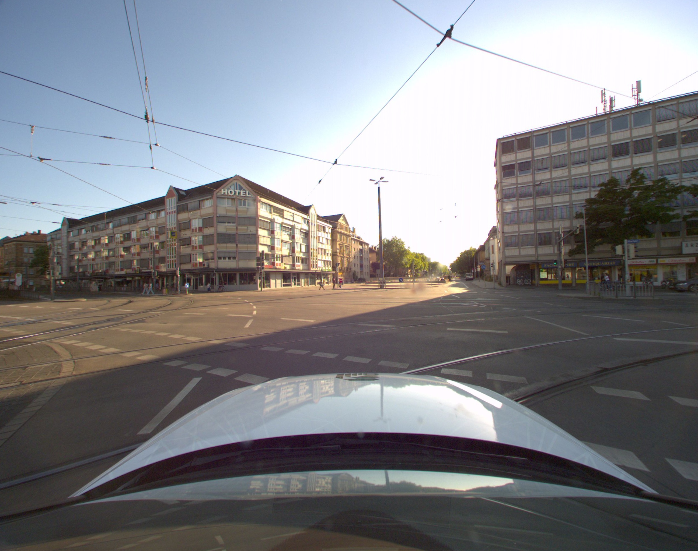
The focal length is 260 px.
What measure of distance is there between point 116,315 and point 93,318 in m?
1.01

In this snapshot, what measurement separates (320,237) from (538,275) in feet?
156

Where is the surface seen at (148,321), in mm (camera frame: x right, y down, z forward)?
(-7939, 1829, 10080)

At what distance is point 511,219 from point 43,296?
2372 inches

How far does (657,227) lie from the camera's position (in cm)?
2800

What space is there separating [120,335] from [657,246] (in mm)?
44524

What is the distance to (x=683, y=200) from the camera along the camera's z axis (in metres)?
27.2

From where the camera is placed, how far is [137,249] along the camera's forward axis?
53589 millimetres

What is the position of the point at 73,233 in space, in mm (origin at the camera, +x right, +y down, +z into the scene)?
(-71953, -10141, 66935)

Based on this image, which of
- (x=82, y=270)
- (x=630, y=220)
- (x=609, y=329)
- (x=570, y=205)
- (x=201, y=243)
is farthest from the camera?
(x=82, y=270)

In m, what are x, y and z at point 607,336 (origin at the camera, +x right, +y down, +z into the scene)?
(5.93, 1.45, 6.12)

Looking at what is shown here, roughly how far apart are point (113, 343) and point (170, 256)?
50.5 metres

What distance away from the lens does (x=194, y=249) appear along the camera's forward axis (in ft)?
149

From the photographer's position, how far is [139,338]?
7.03 m

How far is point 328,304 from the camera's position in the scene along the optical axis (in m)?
14.9

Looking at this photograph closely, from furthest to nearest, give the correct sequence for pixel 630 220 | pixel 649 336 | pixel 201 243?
pixel 201 243 → pixel 630 220 → pixel 649 336

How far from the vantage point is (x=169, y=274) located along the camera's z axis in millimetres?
47858

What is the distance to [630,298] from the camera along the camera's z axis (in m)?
14.6

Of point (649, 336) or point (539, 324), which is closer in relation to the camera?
point (649, 336)

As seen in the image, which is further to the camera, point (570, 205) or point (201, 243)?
point (201, 243)

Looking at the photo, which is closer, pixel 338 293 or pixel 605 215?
pixel 338 293

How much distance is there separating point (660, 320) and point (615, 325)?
2041mm

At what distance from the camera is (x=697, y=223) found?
2656 centimetres
